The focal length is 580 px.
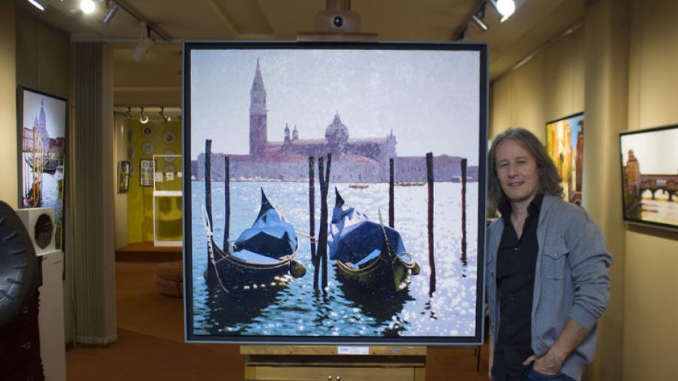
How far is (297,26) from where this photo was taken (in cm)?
506

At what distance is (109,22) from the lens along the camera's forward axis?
4418 mm

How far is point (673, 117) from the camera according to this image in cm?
334

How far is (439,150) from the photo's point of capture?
81.4 inches

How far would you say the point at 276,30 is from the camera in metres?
5.23

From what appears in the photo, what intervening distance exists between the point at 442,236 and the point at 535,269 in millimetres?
380

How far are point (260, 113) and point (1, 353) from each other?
2.57 m

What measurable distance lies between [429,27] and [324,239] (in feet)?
11.4

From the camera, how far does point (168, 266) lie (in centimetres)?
819

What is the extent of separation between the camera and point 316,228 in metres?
2.10

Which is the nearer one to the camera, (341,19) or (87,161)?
(341,19)

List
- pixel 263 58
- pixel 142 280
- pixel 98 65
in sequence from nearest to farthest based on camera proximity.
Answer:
pixel 263 58 < pixel 98 65 < pixel 142 280

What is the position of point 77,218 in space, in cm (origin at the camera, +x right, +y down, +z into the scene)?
(-243, 26, 553)

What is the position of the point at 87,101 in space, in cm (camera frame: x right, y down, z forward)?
(-231, -82, 547)

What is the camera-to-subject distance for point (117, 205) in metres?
12.0

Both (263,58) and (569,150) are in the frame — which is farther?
(569,150)

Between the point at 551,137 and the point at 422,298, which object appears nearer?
the point at 422,298

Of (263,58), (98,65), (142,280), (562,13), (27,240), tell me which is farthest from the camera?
(142,280)

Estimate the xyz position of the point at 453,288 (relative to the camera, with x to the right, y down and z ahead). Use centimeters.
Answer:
(41, 35, 209)

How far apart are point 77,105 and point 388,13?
2999 mm

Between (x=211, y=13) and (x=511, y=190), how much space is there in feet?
11.8

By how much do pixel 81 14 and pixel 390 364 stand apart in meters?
3.80

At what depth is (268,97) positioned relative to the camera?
6.80 ft
